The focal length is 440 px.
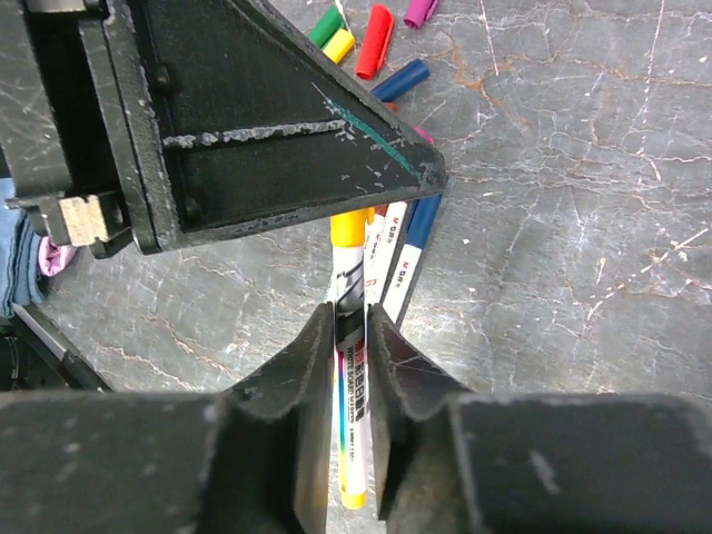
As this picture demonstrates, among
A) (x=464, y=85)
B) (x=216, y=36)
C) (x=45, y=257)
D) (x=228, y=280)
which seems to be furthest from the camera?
(x=45, y=257)

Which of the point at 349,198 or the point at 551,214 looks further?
the point at 551,214

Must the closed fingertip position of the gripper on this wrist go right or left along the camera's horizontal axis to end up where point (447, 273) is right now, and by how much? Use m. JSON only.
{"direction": "right", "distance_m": 0.051}

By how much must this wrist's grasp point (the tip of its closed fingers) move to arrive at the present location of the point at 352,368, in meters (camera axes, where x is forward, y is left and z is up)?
(-0.003, -0.001, -0.017)

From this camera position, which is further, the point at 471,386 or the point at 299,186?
the point at 471,386

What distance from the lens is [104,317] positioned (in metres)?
0.334

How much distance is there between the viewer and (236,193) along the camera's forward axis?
0.347 ft

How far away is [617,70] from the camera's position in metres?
0.211

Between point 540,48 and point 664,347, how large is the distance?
0.161 m

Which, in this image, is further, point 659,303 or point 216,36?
point 659,303

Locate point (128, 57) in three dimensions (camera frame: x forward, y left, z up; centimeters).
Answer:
(8.6, 4.5, 4.2)

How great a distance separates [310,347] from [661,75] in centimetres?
21.6

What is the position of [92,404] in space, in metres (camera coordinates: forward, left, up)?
(0.034, 0.021, -0.011)

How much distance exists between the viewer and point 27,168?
0.081m

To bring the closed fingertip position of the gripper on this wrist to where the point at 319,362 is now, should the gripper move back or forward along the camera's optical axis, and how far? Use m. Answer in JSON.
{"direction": "back", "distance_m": 0.054}

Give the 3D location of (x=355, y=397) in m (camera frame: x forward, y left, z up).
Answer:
(0.150, 0.000, -0.045)

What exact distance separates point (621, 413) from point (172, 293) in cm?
31.3

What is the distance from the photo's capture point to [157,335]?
311mm

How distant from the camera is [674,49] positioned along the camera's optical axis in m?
0.203

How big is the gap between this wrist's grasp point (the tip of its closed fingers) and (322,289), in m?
0.115

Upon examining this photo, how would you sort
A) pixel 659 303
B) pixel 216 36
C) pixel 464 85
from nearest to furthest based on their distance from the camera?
pixel 216 36 → pixel 659 303 → pixel 464 85

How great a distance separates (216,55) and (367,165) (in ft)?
0.152

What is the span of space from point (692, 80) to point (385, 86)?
0.148m

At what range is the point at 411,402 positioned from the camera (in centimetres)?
7.1

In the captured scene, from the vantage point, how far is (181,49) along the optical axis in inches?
3.89

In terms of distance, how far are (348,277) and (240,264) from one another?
0.168 metres

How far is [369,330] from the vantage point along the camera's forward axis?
13.1cm
